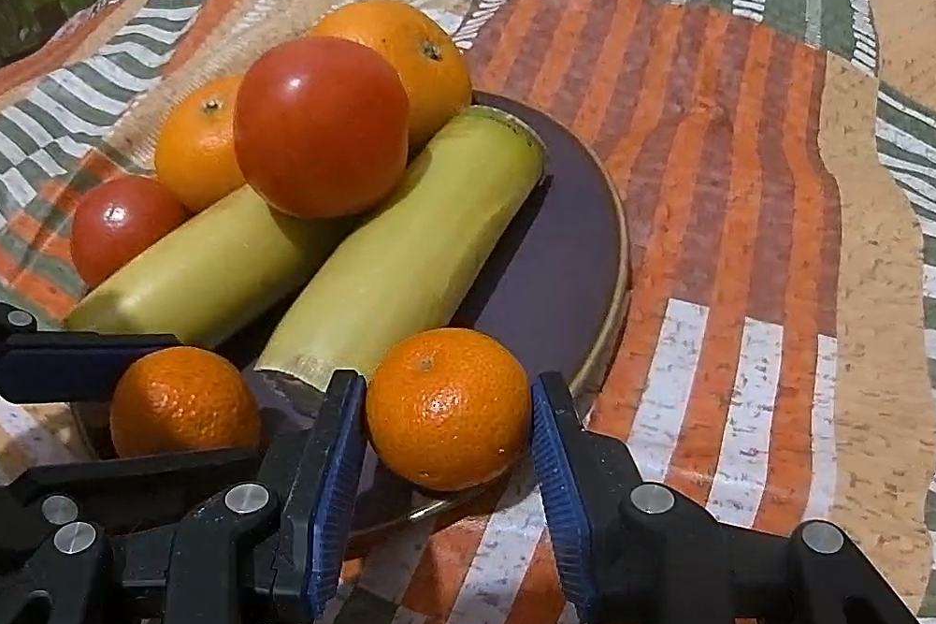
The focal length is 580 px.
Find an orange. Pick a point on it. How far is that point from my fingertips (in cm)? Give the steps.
Where the fingertips would meet: at (447, 410), depth ~ 12.9 cm
Orange: at (446, 400), depth ~ 10.3 cm
Ahead = object depth - fingertip depth = 10.3 - 12.9 = -2.6 cm
Right of the fingertips ~ 0.0 cm
Down from the fingertips ~ -0.9 cm
Distance = sqrt(ahead**2 + right**2 + down**2) = sqrt((-2.6)**2 + 0.0**2 + (-0.9)**2) = 2.8 cm
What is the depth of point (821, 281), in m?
0.154
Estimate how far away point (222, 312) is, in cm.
16.1
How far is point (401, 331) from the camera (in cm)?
14.2
